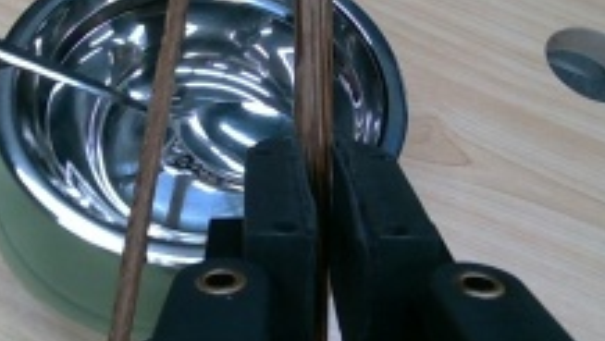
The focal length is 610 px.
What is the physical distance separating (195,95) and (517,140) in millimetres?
143

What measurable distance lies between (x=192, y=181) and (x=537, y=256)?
138 millimetres

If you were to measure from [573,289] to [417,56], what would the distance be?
12.4 centimetres

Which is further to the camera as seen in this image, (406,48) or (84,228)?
(406,48)

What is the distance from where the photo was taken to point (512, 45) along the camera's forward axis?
307 millimetres

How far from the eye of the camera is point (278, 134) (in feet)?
0.775

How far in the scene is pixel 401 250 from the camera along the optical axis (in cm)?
7.6

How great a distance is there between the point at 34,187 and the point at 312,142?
0.104m

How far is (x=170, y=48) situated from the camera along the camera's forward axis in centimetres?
18.9

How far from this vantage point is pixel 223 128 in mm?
233

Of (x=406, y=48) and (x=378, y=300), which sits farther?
(x=406, y=48)

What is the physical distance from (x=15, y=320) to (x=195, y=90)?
0.108m

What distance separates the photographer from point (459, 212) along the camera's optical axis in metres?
0.249

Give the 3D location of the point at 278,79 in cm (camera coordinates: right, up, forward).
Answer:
(-1.0, 3.7, 24.2)

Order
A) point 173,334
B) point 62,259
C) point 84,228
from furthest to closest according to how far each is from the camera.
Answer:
point 62,259, point 84,228, point 173,334

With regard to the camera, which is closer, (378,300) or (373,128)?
(378,300)

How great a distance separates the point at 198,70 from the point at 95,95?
0.047 m

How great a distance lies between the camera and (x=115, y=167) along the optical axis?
0.208m

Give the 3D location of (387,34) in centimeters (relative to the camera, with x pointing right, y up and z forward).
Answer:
(4.1, 6.6, 29.7)

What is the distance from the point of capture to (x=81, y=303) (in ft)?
0.662

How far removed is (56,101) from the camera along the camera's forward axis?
20.2 centimetres

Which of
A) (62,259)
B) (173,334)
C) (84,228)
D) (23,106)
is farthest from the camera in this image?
(62,259)

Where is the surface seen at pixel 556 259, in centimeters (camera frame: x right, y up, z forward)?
(10.0, -3.5, 24.4)
